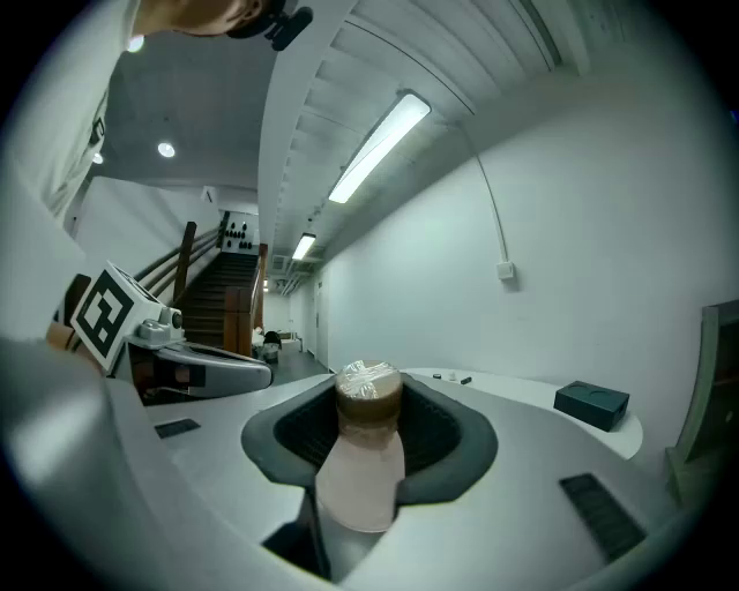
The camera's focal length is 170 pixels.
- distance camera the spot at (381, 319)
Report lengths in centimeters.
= 183.7
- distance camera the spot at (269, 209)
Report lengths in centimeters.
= 182.0
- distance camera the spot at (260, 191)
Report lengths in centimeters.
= 148.0
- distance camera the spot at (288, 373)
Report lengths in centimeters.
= 290.8
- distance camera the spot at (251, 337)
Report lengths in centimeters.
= 93.6
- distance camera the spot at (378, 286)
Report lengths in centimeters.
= 191.9
